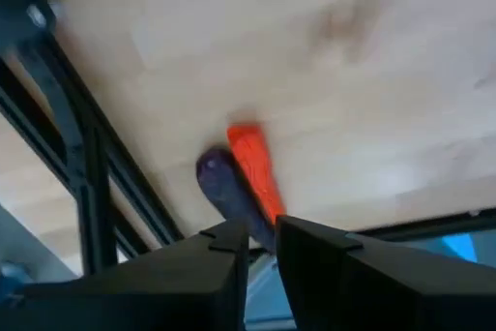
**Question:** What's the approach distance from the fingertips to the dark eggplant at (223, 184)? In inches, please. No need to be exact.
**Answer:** 7 inches in the pointing direction.

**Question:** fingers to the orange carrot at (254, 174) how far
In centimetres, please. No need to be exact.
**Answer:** 18 centimetres in a straight line.

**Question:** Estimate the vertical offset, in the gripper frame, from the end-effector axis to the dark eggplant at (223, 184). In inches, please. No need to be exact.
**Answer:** It's 2 inches down in the gripper's frame.

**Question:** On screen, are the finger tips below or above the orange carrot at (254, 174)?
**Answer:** The finger tips appear below the orange carrot at (254, 174) in the 2D image.

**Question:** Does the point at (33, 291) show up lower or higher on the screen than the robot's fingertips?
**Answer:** In the image, the point at (33, 291) appears lower than the robot's fingertips.

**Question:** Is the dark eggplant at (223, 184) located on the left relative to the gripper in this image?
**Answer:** yep

